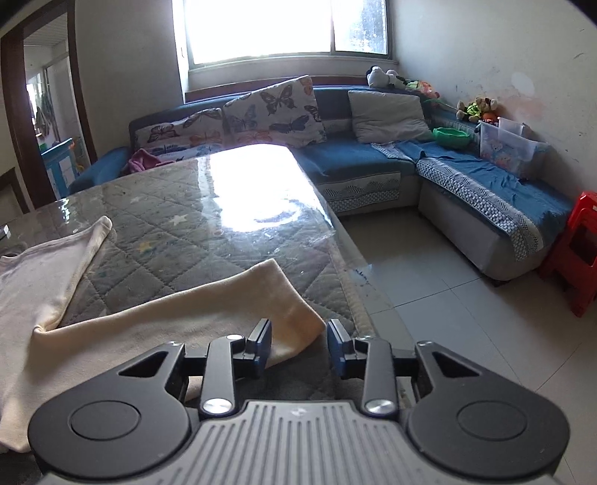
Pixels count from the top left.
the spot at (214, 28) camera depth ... 72.1 inches
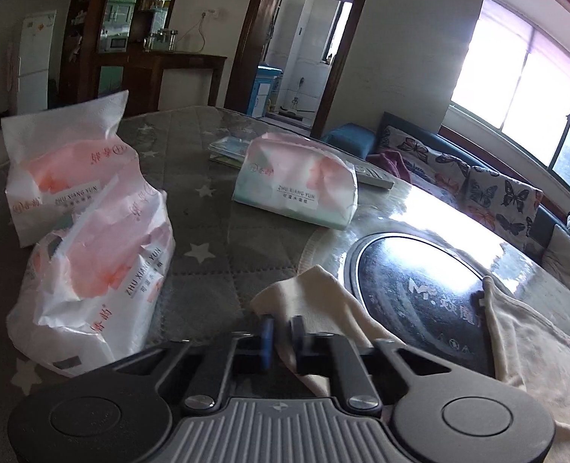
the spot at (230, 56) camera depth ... 76.8 inches
